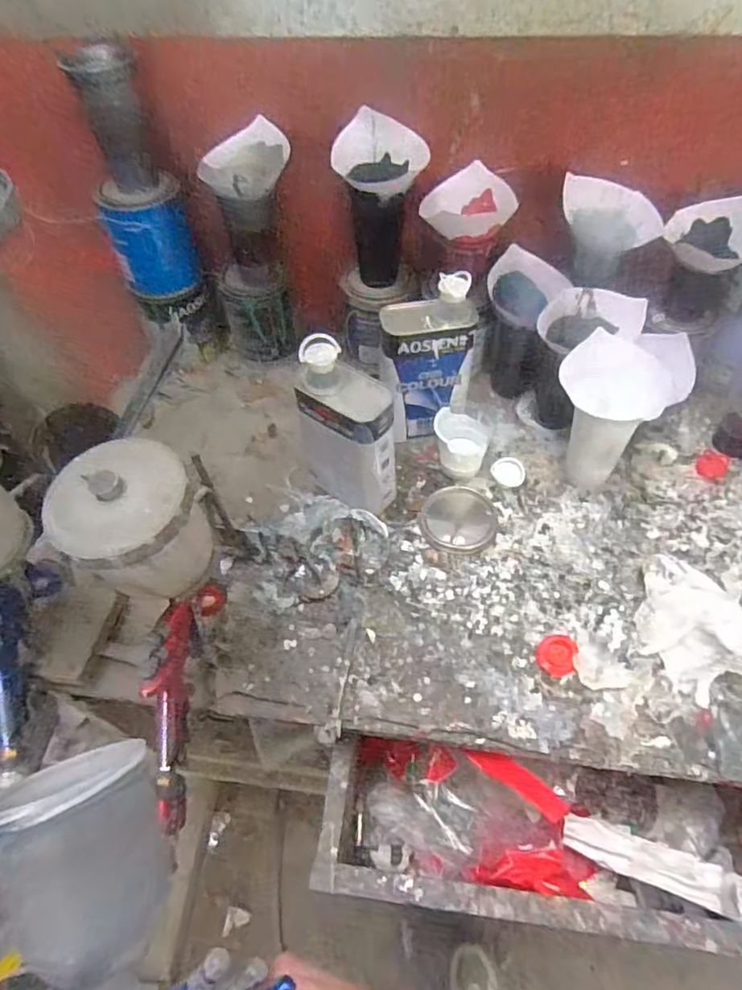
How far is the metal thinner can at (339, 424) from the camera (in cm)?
68.9
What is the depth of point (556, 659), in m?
0.614
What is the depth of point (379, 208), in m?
0.718
